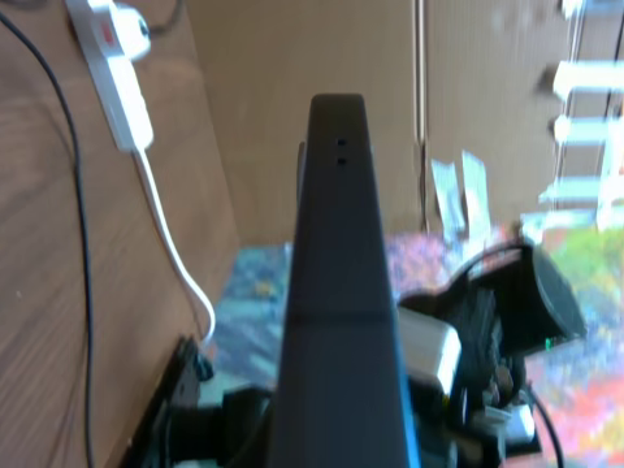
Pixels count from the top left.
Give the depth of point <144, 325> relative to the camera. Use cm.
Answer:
54cm.
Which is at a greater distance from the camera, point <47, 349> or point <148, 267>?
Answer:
Point <148, 267>.
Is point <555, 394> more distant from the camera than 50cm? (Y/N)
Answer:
Y.
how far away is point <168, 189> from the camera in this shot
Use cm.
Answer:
65cm.
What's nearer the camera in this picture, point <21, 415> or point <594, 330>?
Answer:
Point <21, 415>.
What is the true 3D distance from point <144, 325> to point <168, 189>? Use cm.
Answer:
21cm.
